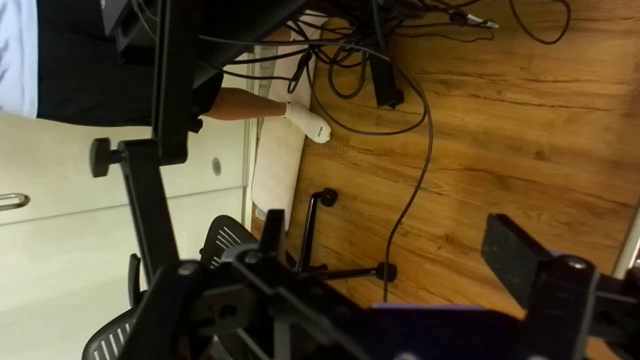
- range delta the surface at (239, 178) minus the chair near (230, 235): 77.0 cm.
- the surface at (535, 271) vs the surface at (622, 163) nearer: The surface at (535, 271).
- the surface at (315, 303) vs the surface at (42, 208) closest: The surface at (315, 303).
